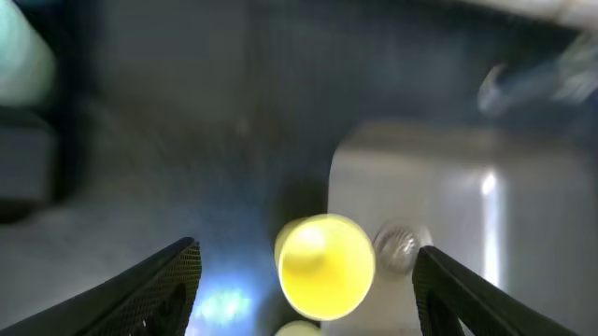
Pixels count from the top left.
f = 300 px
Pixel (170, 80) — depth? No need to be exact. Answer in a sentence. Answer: Pixel (170, 80) has a depth from the camera of 290 millimetres.
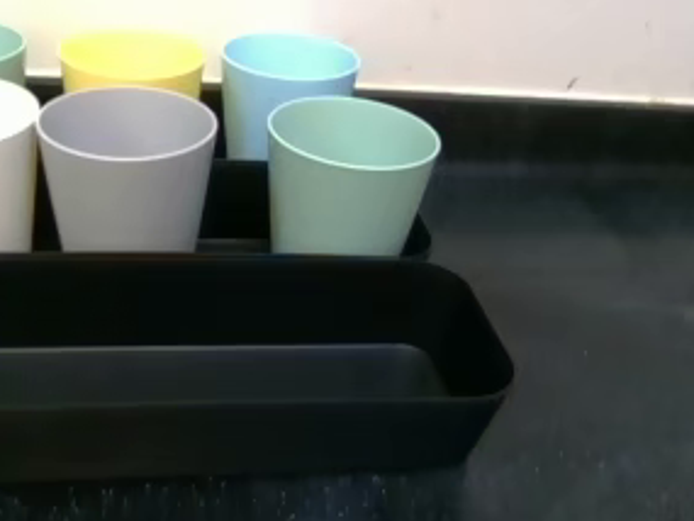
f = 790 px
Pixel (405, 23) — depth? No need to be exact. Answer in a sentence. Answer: Pixel (405, 23) has a depth from the camera of 488 millimetres.
